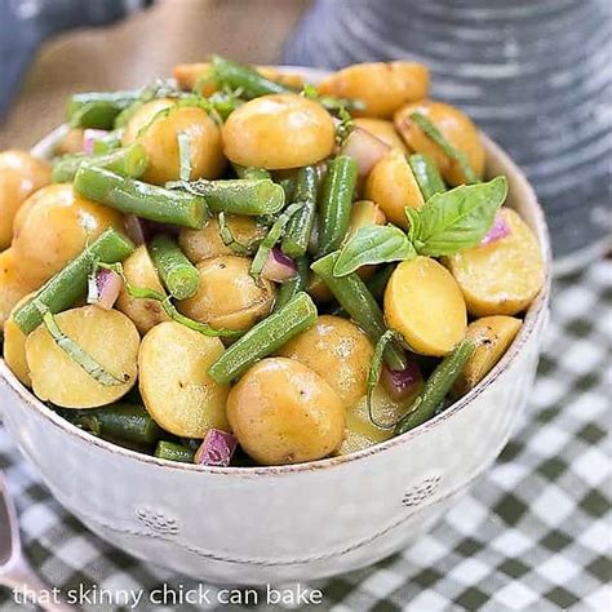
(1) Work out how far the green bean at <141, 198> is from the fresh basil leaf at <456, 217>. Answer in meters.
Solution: 0.105
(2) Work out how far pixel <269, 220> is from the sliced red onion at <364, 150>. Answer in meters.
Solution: 0.051
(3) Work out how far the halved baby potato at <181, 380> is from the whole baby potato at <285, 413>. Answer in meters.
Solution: 0.037
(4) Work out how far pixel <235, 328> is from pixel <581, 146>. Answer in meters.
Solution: 0.259
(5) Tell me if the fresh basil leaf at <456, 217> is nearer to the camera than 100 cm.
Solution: yes
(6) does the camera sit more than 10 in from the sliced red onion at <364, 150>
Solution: yes
